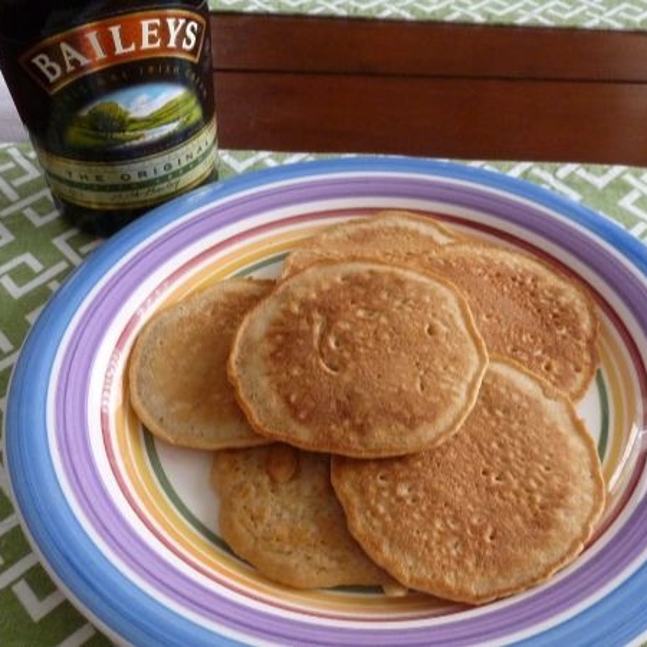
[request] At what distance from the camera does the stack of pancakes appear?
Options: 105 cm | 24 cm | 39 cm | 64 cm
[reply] 39 cm
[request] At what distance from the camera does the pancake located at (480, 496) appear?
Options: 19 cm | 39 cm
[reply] 39 cm
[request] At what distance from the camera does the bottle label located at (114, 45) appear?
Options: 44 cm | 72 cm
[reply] 44 cm
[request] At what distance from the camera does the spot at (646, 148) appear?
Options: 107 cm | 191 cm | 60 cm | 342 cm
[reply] 60 cm
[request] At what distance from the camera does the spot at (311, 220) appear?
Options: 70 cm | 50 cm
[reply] 50 cm
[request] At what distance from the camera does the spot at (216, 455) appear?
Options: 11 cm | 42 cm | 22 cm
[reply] 42 cm
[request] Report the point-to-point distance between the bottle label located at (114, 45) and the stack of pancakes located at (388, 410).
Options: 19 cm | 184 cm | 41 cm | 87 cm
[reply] 19 cm
